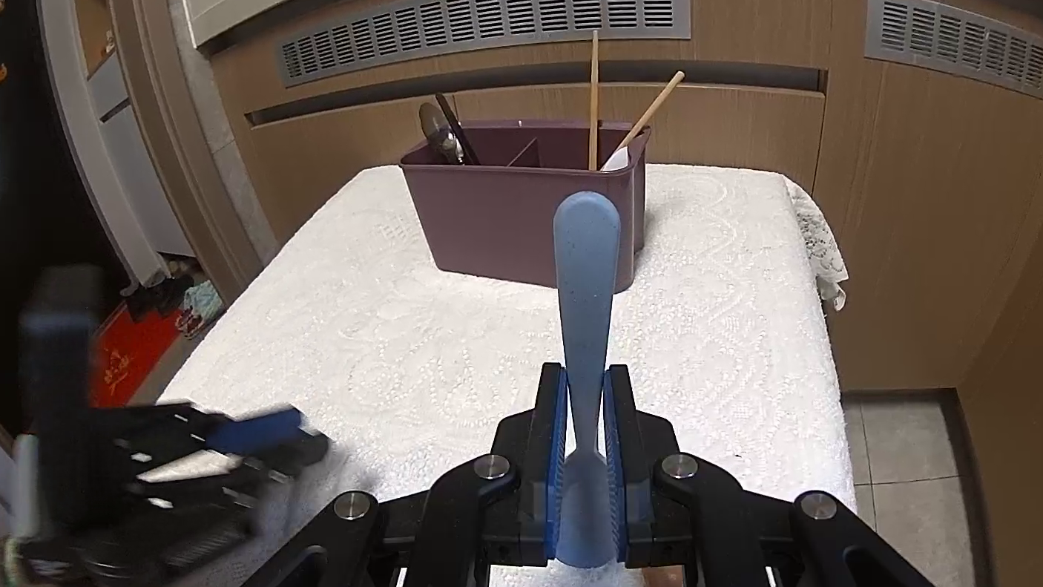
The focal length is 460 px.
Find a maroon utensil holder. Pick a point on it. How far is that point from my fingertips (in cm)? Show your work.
Where the fingertips would meet: pixel (587, 384), depth ~ 12.9 cm
Maroon utensil holder: pixel (485, 218), depth ~ 33.9 cm
Forward = object depth - fingertip depth = 33.9 - 12.9 = 21.0 cm
Right of the fingertips ~ -7.5 cm
Down from the fingertips ~ -6.6 cm
Total distance = sqrt(forward**2 + right**2 + down**2) = sqrt(21.0**2 + (-7.5)**2 + (-6.6)**2) = 23.3 cm
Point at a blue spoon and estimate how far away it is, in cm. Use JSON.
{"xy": [584, 221], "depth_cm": 8.5}
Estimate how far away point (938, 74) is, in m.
0.367
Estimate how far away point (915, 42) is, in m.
0.357
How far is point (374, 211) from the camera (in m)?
0.494
